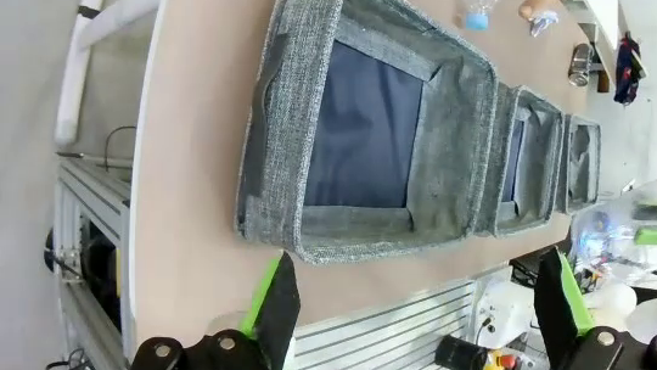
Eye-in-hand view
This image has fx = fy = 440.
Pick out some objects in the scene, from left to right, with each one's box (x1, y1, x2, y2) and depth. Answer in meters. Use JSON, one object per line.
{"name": "gray fabric storage basket", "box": [477, 84, 563, 236], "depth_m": 0.825}
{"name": "crumpled plastic wrapper", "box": [529, 11, 560, 38], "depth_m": 0.813}
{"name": "gray fabric storage basket", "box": [556, 116, 601, 214], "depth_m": 1.094}
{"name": "metal can", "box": [568, 43, 593, 88], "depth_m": 1.046}

